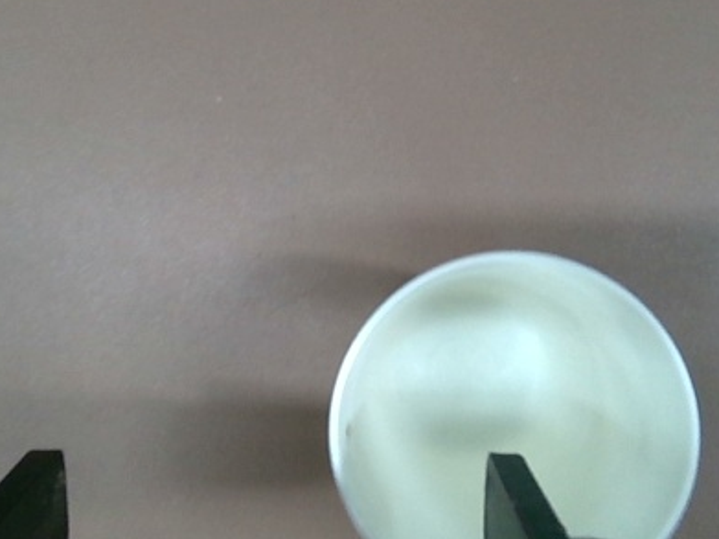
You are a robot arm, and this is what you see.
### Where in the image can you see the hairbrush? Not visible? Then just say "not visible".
not visible

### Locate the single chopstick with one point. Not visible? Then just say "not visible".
not visible

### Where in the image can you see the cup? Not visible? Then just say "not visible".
column 515, row 418

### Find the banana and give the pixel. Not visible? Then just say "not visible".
not visible

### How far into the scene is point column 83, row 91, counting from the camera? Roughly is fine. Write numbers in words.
Twenty-four centimetres.

